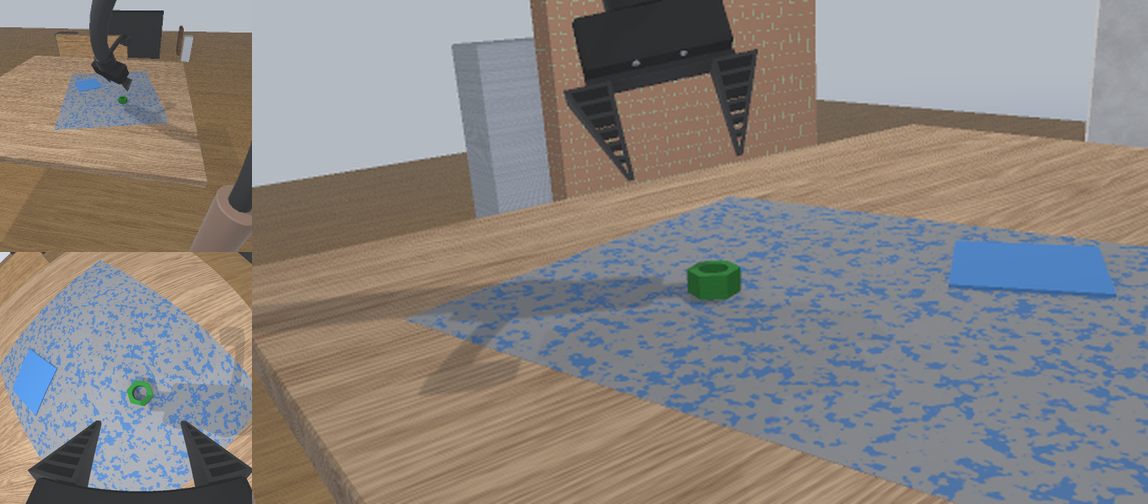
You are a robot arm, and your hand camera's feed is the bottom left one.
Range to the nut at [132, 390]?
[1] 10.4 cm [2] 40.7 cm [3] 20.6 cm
[3] 20.6 cm
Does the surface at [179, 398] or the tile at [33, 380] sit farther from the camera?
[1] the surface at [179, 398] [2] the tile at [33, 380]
[2] the tile at [33, 380]
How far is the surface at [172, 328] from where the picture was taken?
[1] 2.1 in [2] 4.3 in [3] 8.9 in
[3] 8.9 in
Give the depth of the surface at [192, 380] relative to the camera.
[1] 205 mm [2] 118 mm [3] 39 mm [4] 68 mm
[1] 205 mm
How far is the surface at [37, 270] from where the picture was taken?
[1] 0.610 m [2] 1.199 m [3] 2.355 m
[2] 1.199 m
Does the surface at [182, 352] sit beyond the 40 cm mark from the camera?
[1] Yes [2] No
[2] No
